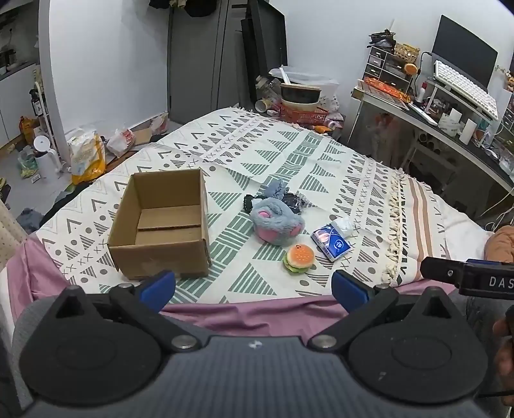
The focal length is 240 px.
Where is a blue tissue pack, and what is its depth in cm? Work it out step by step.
Position in the image: (327, 238)
Edges: (319, 228), (341, 255)
Span in the image = √((341 − 319)² + (255 − 228)²) = 35 px
Actual span ≈ 6.9 cm
Depth = focal length × actual span / span in the image = 240 × 6.9 / 35 = 47.3 cm
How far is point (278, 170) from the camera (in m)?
0.65
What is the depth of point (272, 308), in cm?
35.4
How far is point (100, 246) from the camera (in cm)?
42.1
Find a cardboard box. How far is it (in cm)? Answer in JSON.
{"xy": [159, 227], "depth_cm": 46.1}
